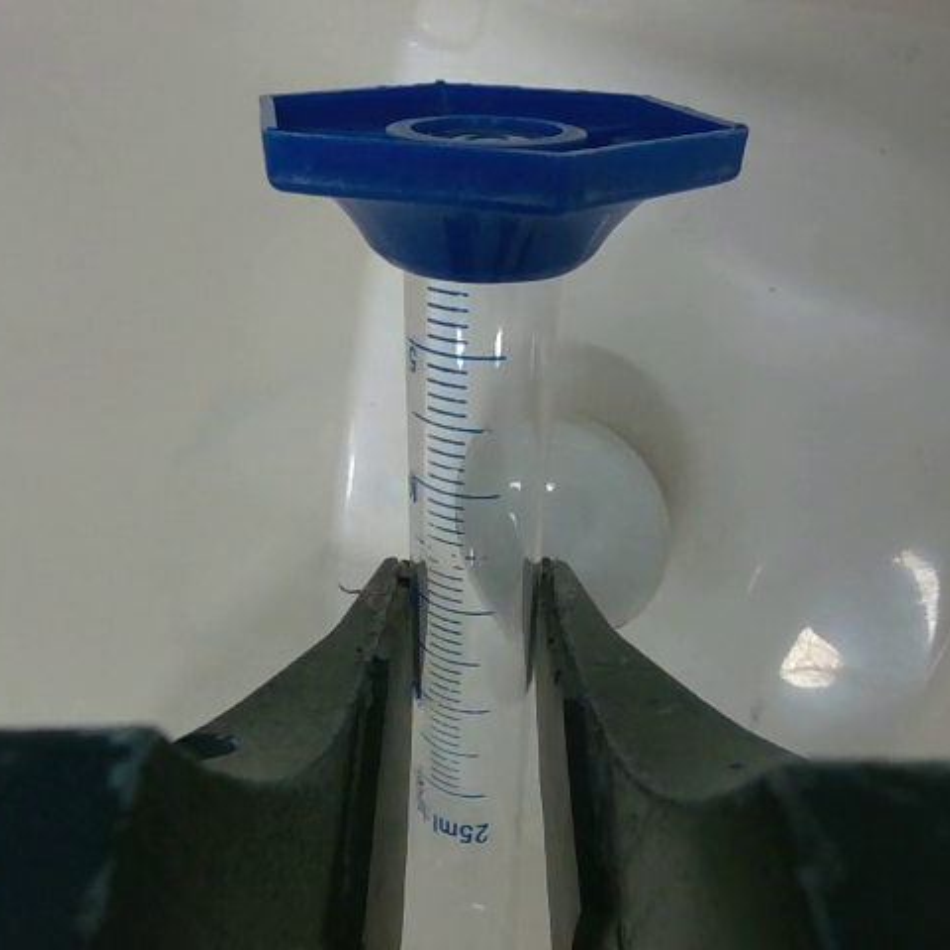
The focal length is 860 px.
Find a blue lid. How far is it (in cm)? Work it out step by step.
Location: (485, 179)
Endpoints: (267, 169), (662, 195)
Apparent size = √((662 - 267)² + (195 - 169)²) = 396 px
Real size ≈ 4.6 cm
Distance = focal length × real size / apparent size = 860 × 4.6 / 396 = 10.0 cm
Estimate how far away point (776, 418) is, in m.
0.21
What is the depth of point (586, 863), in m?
0.09
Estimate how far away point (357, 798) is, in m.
0.07
